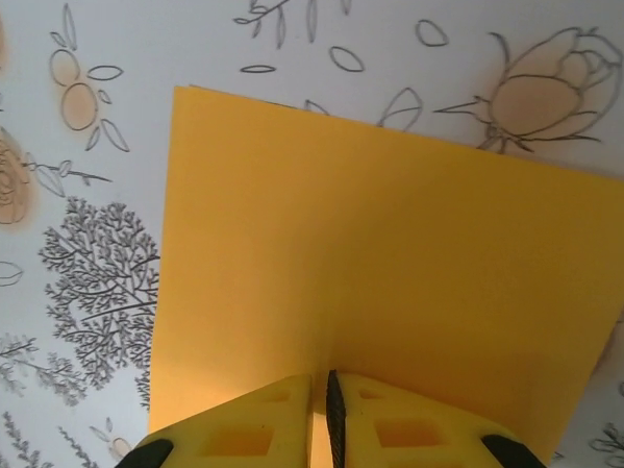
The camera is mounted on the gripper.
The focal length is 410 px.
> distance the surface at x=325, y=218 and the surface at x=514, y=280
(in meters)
0.04
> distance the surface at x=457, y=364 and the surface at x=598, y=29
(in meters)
0.06
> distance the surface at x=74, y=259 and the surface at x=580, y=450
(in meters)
0.13
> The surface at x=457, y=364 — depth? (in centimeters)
8
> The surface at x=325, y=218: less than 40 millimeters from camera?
No
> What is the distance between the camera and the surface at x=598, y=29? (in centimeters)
6
